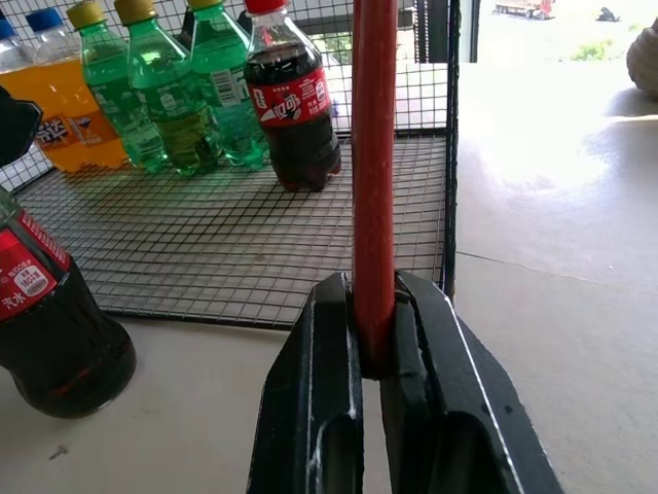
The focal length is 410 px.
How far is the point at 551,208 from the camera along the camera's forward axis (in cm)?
29.1

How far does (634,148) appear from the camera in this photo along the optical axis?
334 mm

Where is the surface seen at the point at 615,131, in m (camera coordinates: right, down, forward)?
(0.259, -0.103, 0.360)

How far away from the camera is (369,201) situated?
0.227 feet

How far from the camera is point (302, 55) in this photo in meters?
0.29

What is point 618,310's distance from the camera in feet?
0.71

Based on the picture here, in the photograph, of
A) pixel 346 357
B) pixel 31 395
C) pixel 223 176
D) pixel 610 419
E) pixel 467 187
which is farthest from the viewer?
pixel 223 176

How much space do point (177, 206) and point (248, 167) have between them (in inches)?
3.13

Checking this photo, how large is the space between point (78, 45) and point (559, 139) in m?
0.48

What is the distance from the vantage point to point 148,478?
0.621 ft

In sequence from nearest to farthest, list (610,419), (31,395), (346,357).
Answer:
(346,357) → (610,419) → (31,395)

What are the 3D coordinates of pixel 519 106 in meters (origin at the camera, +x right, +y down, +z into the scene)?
(0.206, -0.148, 0.428)

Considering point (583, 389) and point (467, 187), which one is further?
point (467, 187)

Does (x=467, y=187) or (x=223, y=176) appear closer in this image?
(x=467, y=187)

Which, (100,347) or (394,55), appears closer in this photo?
(394,55)

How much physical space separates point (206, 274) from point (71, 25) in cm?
31.9

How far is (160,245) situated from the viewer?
33.6cm

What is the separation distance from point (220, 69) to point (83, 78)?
15.5cm

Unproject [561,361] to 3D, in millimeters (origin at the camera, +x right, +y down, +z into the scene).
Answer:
(116, 56, 199)

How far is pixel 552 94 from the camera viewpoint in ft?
1.44

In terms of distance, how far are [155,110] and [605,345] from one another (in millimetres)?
376

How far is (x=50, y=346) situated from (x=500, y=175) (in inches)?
12.88

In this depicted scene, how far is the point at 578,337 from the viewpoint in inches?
8.20
